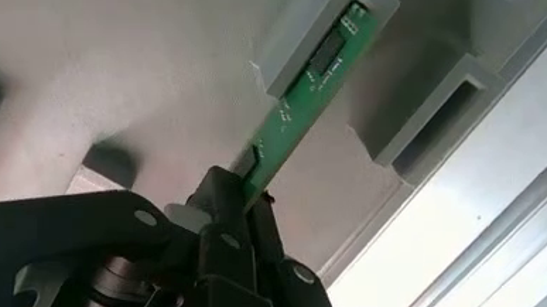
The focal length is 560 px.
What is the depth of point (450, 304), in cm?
21.3
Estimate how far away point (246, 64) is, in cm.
16.2
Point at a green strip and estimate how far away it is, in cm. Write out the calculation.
Position in the image: (289, 120)
Edges: (244, 182), (370, 12)
Span in the image = sqrt((370 - 244)^2 + (182 - 12)^2) = 212 px
Real span ≈ 5.3 cm
Depth = focal length * real span / span in the image = 560 * 5.3 / 212 = 14.0 cm
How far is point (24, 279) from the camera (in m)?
0.092
